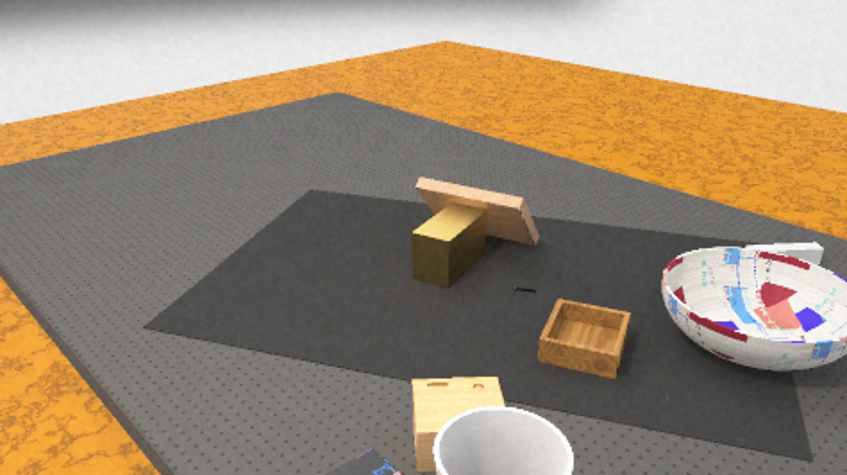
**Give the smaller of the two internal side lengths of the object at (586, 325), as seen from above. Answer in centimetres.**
6 cm

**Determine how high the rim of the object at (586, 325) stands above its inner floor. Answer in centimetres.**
2 cm

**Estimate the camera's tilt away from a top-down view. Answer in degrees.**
64 degrees

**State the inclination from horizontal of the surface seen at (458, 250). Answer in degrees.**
90 degrees

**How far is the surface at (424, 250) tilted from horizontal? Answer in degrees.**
90 degrees

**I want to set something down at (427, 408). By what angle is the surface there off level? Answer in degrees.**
0 degrees

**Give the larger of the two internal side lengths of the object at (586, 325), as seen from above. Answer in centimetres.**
7 cm

